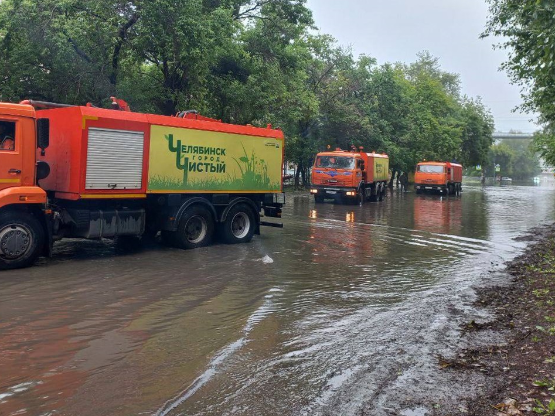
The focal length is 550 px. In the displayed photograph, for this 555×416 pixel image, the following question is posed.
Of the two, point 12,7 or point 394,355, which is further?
point 12,7

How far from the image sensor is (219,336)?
6.10m

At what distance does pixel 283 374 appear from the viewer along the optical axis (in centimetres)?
500

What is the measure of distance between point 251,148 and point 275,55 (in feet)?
42.3

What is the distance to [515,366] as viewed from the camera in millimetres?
5210

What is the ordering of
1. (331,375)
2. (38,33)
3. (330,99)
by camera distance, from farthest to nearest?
1. (330,99)
2. (38,33)
3. (331,375)

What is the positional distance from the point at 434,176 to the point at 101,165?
117 feet

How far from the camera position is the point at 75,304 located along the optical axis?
710cm

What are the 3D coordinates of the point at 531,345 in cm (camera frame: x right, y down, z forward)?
(266, 145, 582)

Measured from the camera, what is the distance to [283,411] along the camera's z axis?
4192mm

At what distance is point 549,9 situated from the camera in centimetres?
1379

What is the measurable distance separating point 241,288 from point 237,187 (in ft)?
16.0

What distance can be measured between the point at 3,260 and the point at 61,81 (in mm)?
11163

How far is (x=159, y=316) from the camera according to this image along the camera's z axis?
6.78 meters

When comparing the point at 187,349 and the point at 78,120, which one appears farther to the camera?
the point at 78,120

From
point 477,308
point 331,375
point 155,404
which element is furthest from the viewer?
point 477,308

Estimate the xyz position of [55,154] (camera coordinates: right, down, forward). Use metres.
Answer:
(-4.09, -0.98, 10.05)

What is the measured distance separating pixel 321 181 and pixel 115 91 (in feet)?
44.3

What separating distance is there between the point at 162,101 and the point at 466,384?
18.0 metres

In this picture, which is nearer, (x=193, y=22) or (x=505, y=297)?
(x=505, y=297)

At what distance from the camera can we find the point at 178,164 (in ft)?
38.0

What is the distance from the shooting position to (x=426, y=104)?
55.1m

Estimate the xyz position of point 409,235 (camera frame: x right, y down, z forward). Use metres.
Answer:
(3.87, 0.81, 16.19)
